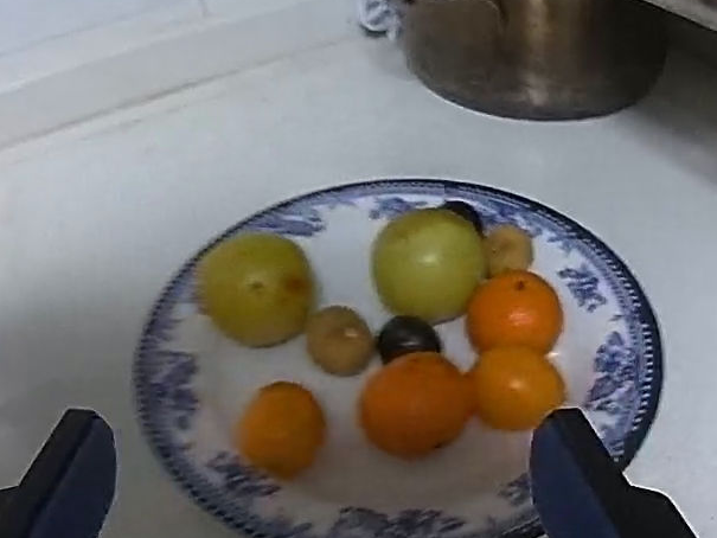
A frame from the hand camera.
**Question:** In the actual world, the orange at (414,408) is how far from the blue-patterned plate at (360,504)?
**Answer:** 1.5 inches

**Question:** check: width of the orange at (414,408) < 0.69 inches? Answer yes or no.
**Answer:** No

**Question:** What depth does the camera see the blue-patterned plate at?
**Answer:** 9.3 inches

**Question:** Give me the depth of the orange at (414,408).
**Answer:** 9.5 inches

